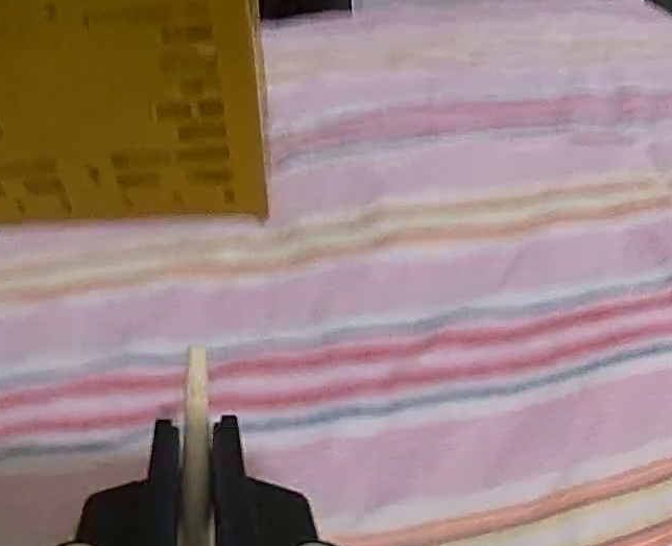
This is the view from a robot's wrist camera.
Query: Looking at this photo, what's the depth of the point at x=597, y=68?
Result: 37.0 cm
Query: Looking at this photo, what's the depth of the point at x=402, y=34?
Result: 39.5 cm
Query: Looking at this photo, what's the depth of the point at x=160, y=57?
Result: 22.2 cm
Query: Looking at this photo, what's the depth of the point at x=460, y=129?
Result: 31.5 cm
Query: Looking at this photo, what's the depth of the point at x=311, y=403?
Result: 19.7 cm
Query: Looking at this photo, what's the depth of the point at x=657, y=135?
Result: 31.8 cm
